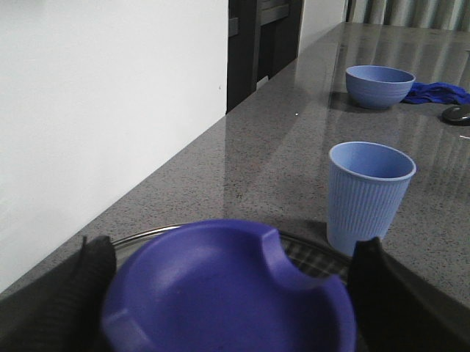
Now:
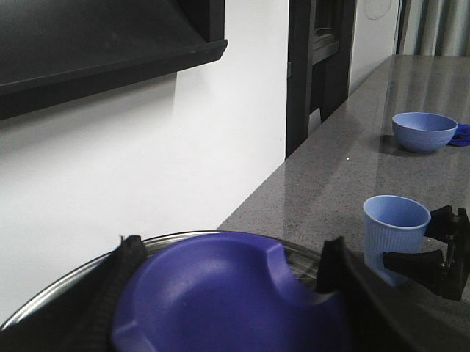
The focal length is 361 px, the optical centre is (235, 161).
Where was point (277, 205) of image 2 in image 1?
[212, 162]
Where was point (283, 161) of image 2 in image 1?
[224, 115]
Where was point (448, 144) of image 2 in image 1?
[402, 101]
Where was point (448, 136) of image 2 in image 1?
[405, 89]
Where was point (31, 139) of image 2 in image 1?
out of view
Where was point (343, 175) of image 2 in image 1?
[291, 131]
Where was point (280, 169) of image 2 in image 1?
[219, 124]
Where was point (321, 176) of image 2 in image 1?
[266, 131]
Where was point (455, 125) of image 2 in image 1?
[412, 78]
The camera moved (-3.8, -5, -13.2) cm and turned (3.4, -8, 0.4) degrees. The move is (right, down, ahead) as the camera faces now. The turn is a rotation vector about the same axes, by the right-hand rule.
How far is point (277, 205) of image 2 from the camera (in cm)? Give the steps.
Match in image 1: (212, 162)
Lens distortion: small
Without the rotation = (212, 162) rotated by (-3.4, 8, -0.4) degrees = (263, 183)
Shift in y = 183 − 205 = -22 px
Pixels from centre = 183 − 161 = 22 px
Depth = (focal length × move down − pixels from centre × move ahead) ÷ shift = (361 × (-5) − 22 × (-13.2)) ÷ (-22) = (-1805 − (-290.4)) ÷ (-22) = -1514.6 ÷ (-22) = 68.8 cm
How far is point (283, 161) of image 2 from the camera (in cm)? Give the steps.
Match in image 1: (224, 115)
Lens distortion: small
Without the rotation = (224, 115) rotated by (-3.4, 8, -0.4) degrees = (274, 136)
Shift in y = 136 − 161 = -25 px
Pixels from centre = 136 − 161 = -25 px
Depth = (focal length × move down − pixels from centre × move ahead) ÷ shift = (361 × (-5) − (-25) × (-13.2)) ÷ (-25) = (-1805 − 330) ÷ (-25) = -2135 ÷ (-25) = 85.4 cm
